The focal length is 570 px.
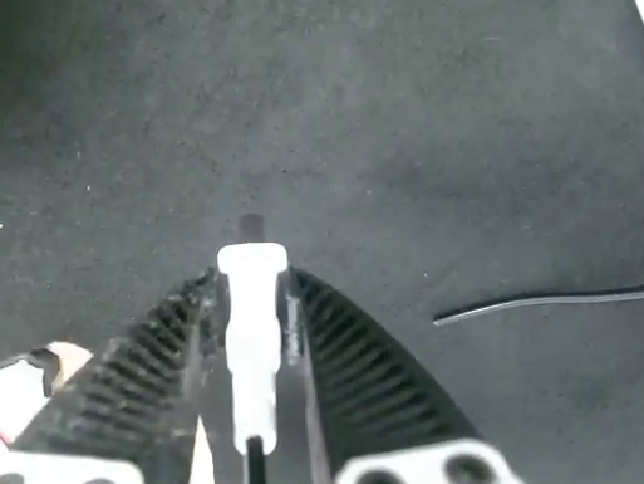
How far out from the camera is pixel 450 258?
206 millimetres

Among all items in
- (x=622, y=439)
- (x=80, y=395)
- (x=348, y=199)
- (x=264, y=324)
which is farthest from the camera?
(x=622, y=439)

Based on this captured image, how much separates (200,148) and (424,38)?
0.078 m

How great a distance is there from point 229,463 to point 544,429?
13.2 centimetres

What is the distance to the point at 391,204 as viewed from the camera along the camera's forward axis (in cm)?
19.5

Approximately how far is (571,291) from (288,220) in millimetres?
106

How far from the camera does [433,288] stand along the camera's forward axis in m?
0.212

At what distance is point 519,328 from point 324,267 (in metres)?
0.078

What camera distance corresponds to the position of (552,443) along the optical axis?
0.817ft

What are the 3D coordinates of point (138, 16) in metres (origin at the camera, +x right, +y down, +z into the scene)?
(-0.054, -0.067, 0.164)

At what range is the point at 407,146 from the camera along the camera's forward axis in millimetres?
185

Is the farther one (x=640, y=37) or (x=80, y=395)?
(x=640, y=37)

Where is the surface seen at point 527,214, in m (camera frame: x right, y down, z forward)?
(0.070, -0.010, 0.198)

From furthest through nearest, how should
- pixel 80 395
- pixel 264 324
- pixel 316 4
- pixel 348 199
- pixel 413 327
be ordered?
pixel 413 327
pixel 348 199
pixel 316 4
pixel 264 324
pixel 80 395

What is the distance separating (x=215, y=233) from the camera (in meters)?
0.198

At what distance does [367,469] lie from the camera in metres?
0.080

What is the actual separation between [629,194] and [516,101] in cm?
5.2

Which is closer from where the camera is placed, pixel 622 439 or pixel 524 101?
pixel 524 101

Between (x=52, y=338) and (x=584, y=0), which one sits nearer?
(x=584, y=0)

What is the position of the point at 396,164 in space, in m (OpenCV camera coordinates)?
(0.024, -0.026, 0.188)

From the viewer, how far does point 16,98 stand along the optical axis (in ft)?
0.570

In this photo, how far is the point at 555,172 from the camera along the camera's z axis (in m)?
0.191

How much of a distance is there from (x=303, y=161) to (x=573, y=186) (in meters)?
0.089
